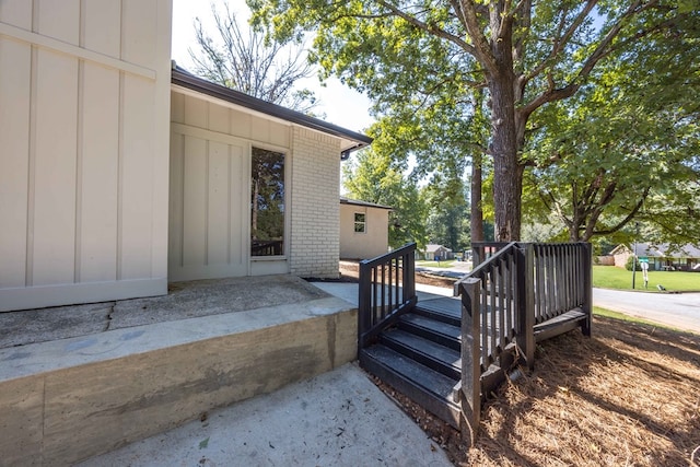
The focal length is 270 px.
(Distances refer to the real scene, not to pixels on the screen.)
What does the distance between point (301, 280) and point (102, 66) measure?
149 inches

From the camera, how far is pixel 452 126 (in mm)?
8297

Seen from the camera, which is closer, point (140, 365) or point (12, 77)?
point (140, 365)

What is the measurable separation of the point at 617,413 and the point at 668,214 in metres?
9.69

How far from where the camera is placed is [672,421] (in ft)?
7.62

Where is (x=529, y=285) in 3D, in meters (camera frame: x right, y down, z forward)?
(1.87, 0.54, 2.85)

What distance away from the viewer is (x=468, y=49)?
18.2ft

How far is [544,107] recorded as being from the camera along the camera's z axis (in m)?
7.89

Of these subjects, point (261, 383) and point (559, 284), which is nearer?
point (261, 383)

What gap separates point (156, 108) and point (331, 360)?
149 inches

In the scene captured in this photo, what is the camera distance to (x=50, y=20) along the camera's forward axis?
2893 mm

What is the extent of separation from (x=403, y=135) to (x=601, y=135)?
4.87 meters

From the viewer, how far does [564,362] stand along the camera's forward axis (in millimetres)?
3082

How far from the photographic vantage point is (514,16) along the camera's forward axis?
5254mm

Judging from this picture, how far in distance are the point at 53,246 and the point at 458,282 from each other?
4105mm

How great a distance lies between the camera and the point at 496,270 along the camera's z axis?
8.47ft

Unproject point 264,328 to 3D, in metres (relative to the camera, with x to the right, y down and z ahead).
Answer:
(-0.84, 0.93, 2.68)

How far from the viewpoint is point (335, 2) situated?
5.97 m

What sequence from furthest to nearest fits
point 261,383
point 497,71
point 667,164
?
point 497,71 → point 667,164 → point 261,383

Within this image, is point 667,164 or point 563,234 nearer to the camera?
point 667,164

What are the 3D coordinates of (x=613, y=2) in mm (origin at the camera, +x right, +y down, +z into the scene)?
(5720, -5018, 5965)

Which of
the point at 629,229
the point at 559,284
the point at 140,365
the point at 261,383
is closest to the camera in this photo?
the point at 140,365

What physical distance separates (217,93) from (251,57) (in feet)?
38.1
